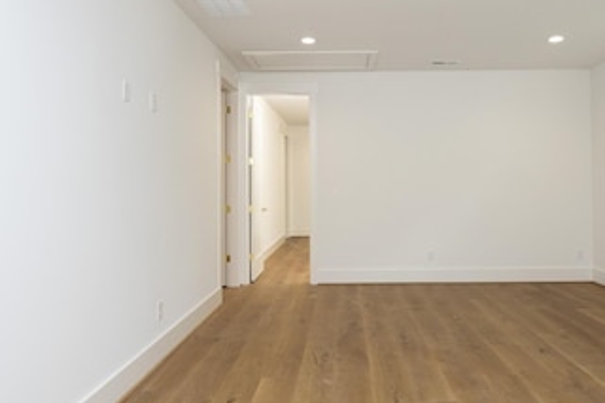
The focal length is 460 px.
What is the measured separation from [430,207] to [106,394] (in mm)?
3839

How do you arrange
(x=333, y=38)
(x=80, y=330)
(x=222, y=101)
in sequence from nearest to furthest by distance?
(x=80, y=330) → (x=333, y=38) → (x=222, y=101)

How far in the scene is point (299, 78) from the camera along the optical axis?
5.24 m

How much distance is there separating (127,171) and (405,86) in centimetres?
355

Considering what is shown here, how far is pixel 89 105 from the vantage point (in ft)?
7.50

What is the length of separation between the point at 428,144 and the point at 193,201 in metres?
2.84

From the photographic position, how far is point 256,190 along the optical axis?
5943 millimetres

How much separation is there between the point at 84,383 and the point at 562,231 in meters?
4.96

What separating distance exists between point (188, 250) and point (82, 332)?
4.56 ft

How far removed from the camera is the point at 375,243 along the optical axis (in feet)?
17.6

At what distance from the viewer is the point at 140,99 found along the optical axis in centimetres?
283

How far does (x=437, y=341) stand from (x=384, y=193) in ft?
7.37

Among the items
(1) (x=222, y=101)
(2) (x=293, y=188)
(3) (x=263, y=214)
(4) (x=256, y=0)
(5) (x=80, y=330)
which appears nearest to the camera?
(5) (x=80, y=330)

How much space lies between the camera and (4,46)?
1.75 meters

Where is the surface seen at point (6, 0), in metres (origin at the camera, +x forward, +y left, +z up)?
(1.75, 1.06, 0.74)

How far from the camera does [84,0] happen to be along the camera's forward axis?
7.31 ft

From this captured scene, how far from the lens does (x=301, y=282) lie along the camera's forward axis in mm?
5522

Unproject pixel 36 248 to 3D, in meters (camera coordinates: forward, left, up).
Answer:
(1.94, 1.02, -0.17)

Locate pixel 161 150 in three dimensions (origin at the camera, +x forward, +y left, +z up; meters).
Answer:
(3.12, 0.90, 0.35)

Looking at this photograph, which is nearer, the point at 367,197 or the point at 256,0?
the point at 256,0

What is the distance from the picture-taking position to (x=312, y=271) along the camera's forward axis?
539 cm

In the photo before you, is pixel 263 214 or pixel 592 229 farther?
pixel 263 214

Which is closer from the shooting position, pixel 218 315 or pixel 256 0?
pixel 256 0
